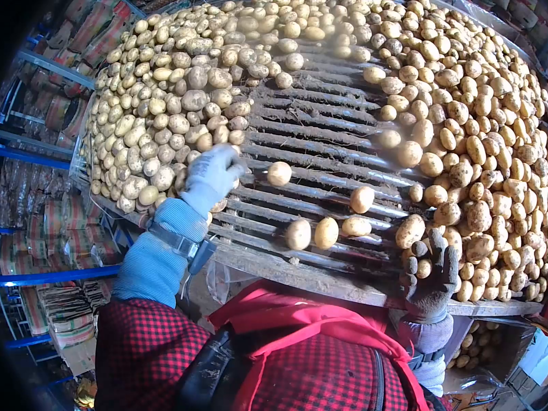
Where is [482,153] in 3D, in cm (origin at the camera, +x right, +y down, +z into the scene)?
(39.1, -10.5, 24.1)

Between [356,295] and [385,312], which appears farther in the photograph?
[385,312]

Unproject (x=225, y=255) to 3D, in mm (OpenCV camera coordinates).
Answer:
(-91, 91, 376)

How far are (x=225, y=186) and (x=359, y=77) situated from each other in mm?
385

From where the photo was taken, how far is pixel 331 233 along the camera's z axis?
0.353 meters

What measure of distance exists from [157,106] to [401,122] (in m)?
0.529

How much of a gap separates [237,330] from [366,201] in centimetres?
28.6

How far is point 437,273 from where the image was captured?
25.6cm

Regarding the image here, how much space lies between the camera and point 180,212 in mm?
309

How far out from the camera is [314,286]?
1.101 ft

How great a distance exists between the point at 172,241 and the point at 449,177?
505 millimetres

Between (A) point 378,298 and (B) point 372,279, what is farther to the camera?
(B) point 372,279

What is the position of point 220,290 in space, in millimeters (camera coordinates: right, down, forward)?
(-242, 365, 845)

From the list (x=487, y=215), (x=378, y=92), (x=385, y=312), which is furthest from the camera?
(x=385, y=312)

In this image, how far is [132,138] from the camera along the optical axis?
0.403m

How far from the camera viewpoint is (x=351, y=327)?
17.2 centimetres

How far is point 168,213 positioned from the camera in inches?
11.89

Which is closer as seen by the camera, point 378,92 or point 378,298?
point 378,298

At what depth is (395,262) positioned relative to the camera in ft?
1.138

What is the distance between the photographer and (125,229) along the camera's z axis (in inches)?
68.87

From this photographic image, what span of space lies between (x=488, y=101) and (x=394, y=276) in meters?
0.429

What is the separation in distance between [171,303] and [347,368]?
27.3cm

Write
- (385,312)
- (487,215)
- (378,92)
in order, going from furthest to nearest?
1. (385,312)
2. (378,92)
3. (487,215)
